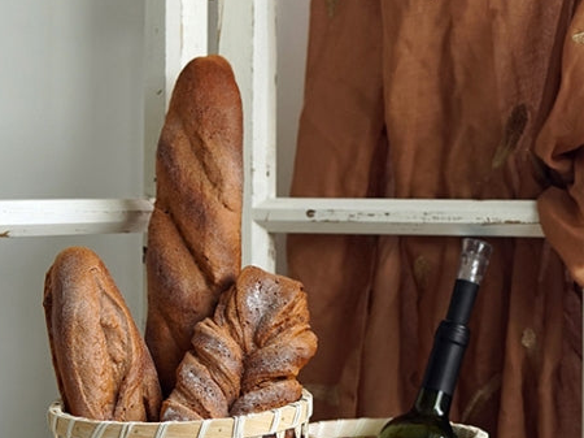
Give me the width of the crusty bread loaf at column 195, row 209, please. (Unit: feet)
0.2 ft

Tell me the distance from the viewpoint to the wine bottle at column 441, row 360. (Unit: feet)
5.1 ft

